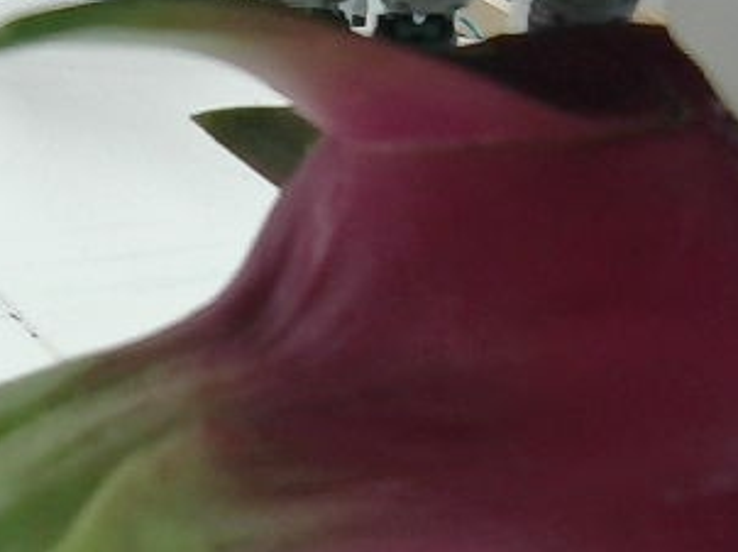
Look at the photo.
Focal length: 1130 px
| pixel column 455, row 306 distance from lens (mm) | 110 |
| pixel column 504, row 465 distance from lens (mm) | 107 |
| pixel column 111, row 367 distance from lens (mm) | 122 |
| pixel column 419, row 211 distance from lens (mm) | 110 |
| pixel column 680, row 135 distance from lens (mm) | 110 |
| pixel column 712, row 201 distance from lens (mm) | 108 |
